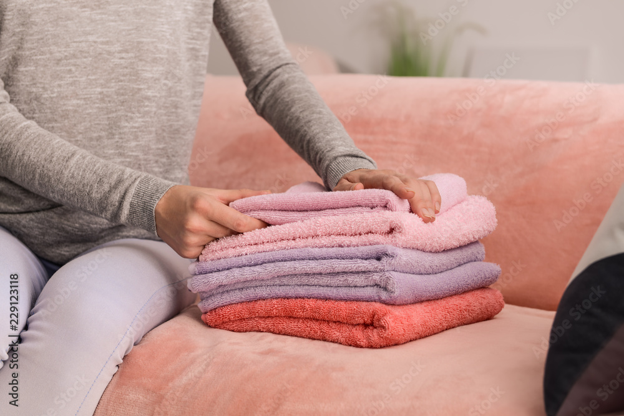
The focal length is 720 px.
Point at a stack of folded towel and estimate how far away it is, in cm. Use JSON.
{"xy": [351, 266], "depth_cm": 84.7}
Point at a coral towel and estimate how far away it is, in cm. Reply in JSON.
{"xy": [356, 317], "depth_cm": 84.4}
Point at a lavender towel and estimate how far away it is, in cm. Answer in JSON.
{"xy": [358, 286], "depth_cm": 85.3}
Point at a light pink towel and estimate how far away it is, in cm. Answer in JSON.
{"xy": [366, 231], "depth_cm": 86.5}
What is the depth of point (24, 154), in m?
0.980
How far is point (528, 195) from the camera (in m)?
1.156
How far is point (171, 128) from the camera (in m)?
1.174
